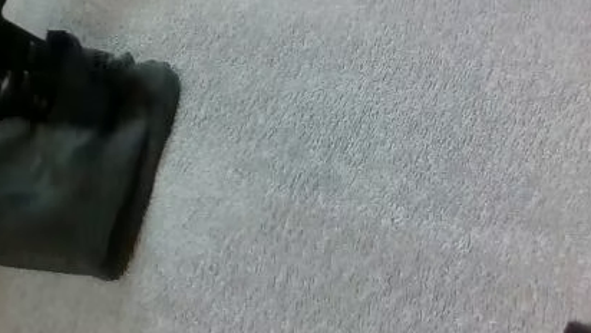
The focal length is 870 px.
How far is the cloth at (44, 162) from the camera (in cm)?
56.5
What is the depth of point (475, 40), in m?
0.456
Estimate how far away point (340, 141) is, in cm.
48.4
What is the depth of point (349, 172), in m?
0.473
